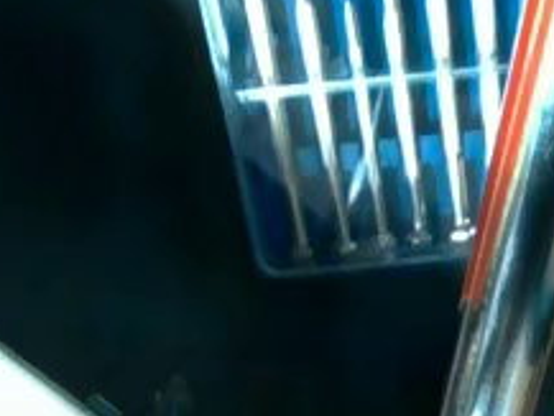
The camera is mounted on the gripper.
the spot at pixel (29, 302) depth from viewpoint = 0.17 meters
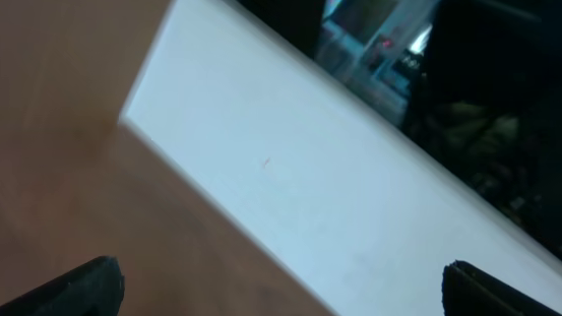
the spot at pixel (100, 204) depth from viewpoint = 0.58 meters
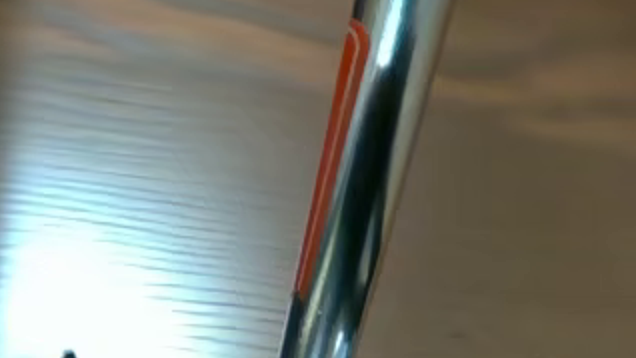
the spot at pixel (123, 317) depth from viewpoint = 0.25 meters
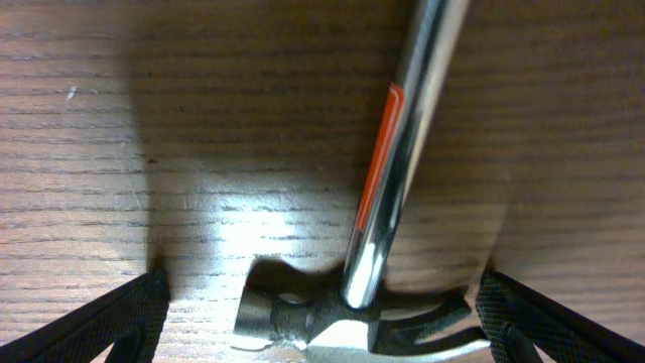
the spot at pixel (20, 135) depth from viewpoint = 0.08 meters
